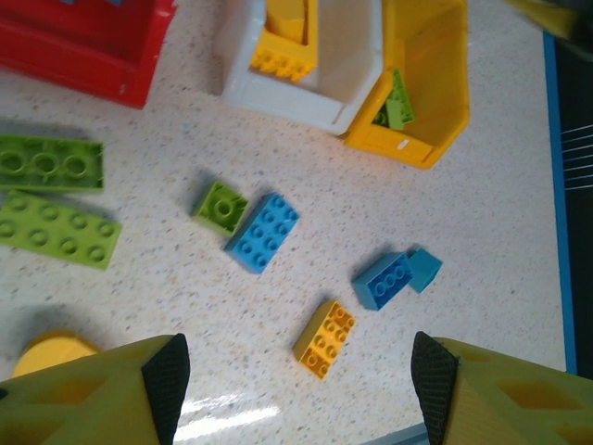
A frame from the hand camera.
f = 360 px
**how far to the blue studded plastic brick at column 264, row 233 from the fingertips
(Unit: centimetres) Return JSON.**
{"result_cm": 20.4}

